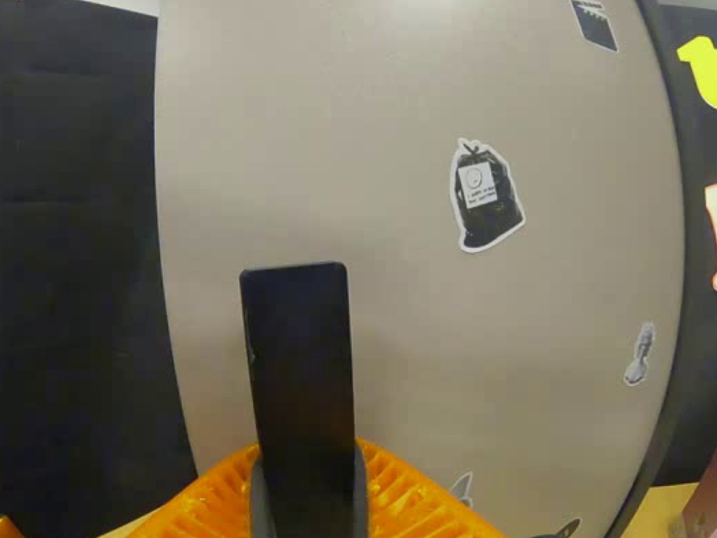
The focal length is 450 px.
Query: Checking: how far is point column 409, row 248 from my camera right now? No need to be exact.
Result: 0.19 m.
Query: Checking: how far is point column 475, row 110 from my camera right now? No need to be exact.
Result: 0.19 m.
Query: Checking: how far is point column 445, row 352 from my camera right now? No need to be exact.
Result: 0.20 m.
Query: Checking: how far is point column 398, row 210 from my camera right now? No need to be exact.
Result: 0.19 m.
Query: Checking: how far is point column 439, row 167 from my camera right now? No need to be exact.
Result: 0.19 m.
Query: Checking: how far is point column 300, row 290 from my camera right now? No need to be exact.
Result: 0.14 m.
